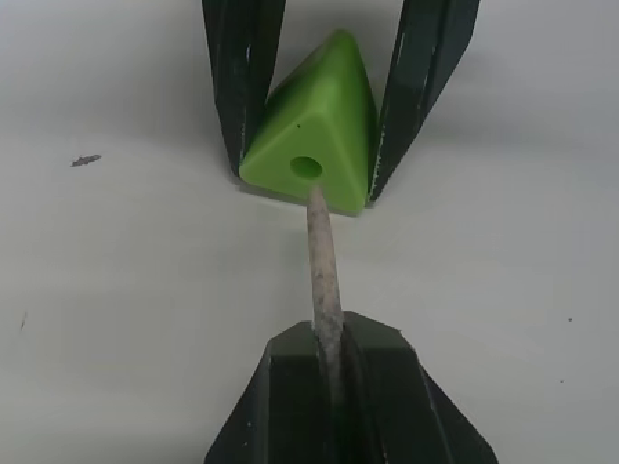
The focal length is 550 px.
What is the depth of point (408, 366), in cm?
7.3
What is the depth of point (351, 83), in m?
0.127
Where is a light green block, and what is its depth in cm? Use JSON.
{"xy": [314, 138], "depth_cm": 11.9}
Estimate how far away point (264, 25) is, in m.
0.122
